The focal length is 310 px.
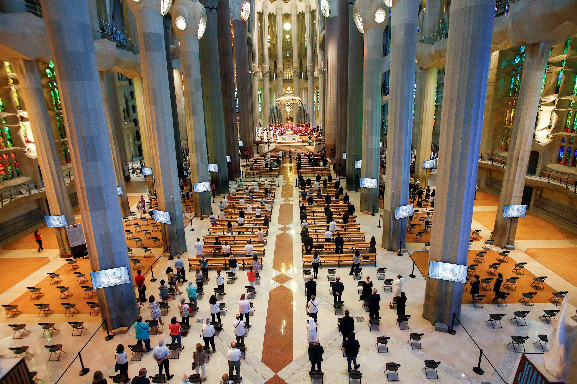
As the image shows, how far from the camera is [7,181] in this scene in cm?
2023

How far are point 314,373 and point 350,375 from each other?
0.93 meters

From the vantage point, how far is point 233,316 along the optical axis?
1113 cm

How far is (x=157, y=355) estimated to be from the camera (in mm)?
8125

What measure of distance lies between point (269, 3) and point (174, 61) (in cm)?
3119

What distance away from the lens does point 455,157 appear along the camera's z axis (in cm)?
932

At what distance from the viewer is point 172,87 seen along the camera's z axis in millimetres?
31047

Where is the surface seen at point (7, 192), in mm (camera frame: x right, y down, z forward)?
(-17880, 0, 19609)

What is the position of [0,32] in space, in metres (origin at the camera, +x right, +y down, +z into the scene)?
(-11.99, -6.63, 12.80)

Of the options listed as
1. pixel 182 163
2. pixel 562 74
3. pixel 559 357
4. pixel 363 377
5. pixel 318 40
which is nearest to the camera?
pixel 559 357

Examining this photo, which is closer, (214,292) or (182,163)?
(214,292)

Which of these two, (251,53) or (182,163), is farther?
(251,53)

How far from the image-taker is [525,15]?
1287 cm

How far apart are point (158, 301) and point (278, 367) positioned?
19.7 feet

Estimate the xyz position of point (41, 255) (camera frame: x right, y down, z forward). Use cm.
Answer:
(-1368, 354, 1703)

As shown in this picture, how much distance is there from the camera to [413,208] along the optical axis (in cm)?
1927

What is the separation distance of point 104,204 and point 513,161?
692 inches

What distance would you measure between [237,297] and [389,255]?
7.87 m

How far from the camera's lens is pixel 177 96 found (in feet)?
144

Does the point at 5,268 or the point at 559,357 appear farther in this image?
the point at 5,268

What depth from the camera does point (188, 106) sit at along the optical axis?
20859mm

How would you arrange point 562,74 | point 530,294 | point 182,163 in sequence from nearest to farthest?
point 530,294, point 562,74, point 182,163

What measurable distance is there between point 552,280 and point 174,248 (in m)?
17.5
